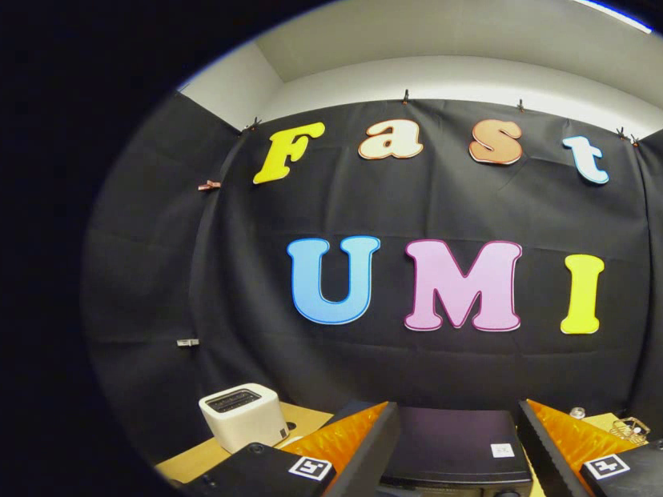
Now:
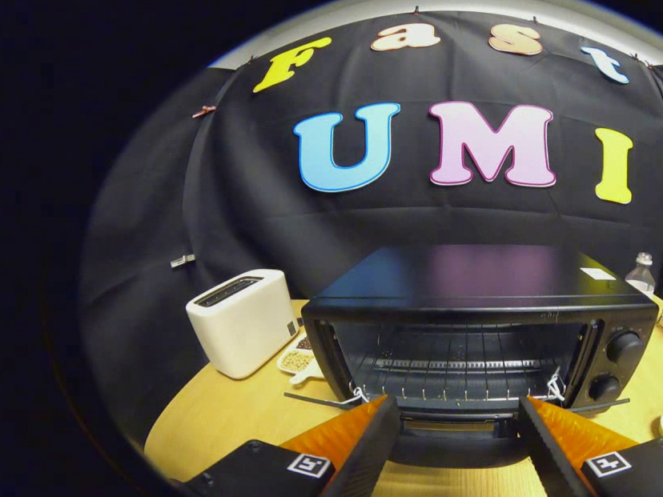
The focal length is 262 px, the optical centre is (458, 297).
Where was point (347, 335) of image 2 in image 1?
hidden
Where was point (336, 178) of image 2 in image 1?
[324, 310]
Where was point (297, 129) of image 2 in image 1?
[290, 249]
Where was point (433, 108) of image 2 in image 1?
[409, 247]
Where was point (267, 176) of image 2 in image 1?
[265, 291]
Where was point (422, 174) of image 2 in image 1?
[398, 318]
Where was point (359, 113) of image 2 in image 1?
[344, 244]
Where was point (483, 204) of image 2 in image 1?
[452, 348]
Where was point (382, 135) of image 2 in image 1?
[363, 273]
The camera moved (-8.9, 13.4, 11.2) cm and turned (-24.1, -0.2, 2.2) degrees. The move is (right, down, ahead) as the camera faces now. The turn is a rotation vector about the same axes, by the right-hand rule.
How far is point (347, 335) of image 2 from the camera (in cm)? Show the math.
Same point in image 1: hidden, so can't triangulate
Depth ≈ 26.7 cm
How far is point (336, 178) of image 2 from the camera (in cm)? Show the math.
Same point in image 1: (324, 310)
Lens distortion: too large to triangulate
Depth ≈ 61.9 cm
